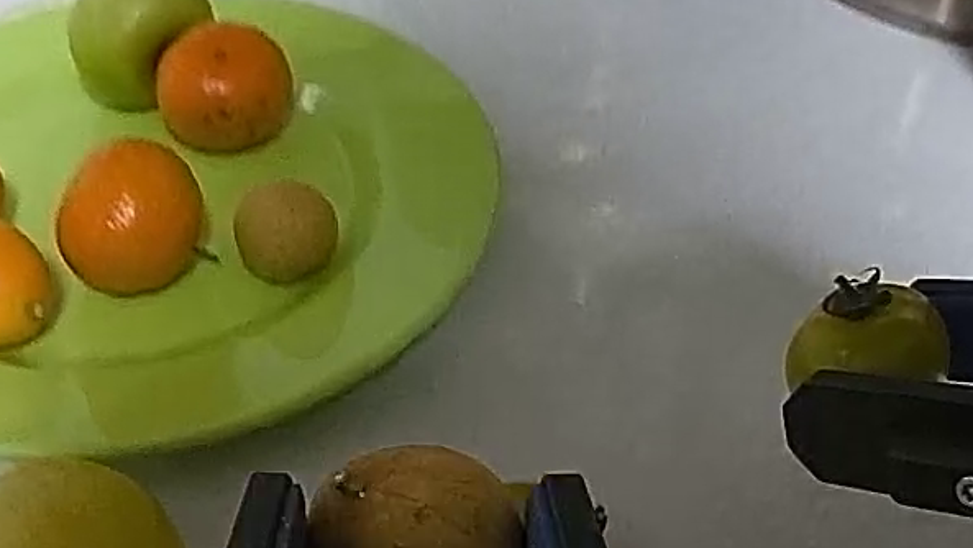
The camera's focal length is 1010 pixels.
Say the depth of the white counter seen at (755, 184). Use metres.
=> 0.327 metres
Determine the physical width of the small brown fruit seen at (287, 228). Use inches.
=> 1.1 inches
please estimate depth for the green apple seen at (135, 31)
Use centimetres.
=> 31.5 centimetres
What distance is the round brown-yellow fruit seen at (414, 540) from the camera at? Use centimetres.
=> 11.6 centimetres
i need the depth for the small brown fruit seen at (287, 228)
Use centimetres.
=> 26.4 centimetres
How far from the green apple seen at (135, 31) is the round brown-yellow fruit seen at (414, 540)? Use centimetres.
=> 24.2 centimetres
